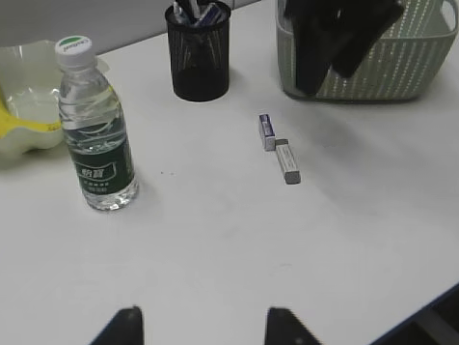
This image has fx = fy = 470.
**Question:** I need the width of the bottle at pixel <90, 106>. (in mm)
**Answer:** around 55 mm

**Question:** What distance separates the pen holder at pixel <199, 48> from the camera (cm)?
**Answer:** around 57.3 cm

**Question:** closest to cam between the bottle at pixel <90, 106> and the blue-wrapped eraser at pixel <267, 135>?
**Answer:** the bottle

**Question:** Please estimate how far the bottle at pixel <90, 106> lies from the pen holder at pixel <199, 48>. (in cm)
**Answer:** around 21.9 cm

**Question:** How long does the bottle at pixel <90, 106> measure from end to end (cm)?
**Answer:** around 17.1 cm

